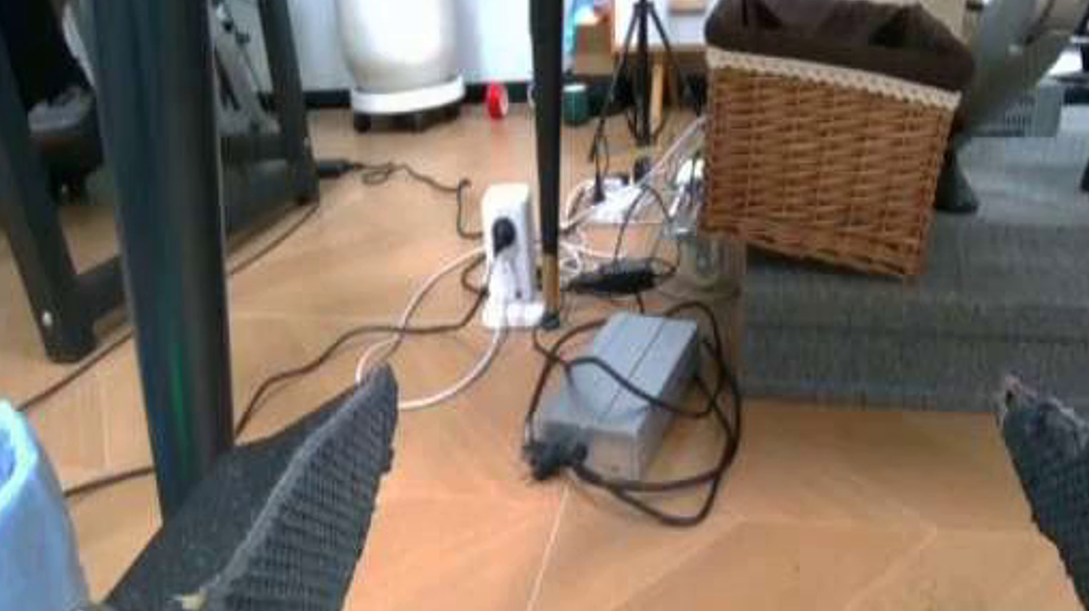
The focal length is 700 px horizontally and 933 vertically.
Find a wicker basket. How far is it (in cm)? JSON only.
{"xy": [826, 153], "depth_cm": 85.9}
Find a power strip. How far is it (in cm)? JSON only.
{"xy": [597, 414], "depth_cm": 81.8}
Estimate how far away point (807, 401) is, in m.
0.91
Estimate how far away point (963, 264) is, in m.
0.92
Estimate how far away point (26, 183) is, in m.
1.02
